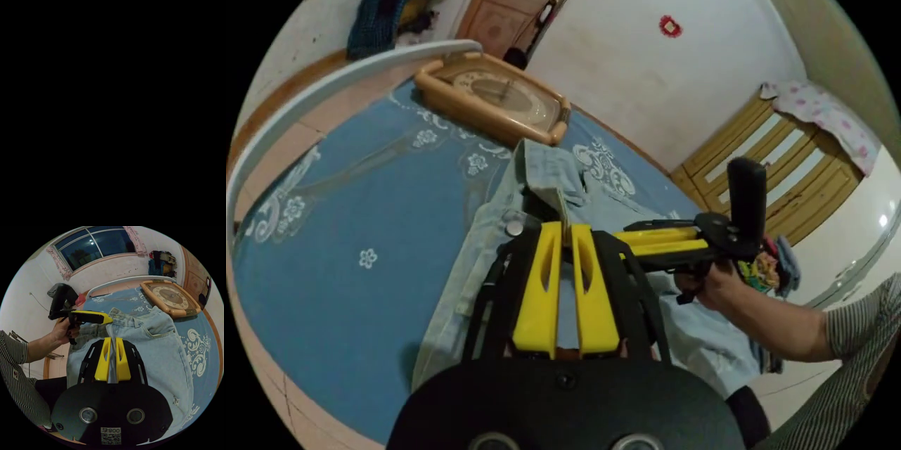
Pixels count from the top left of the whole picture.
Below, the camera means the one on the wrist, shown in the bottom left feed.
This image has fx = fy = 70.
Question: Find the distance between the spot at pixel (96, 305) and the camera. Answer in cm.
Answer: 55.0

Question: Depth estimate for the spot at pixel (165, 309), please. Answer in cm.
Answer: 26.3

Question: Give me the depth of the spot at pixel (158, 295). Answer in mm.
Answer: 358

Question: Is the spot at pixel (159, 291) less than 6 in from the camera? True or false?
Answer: false

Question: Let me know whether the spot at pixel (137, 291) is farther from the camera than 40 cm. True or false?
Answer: true

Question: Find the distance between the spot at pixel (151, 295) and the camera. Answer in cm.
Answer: 33.2

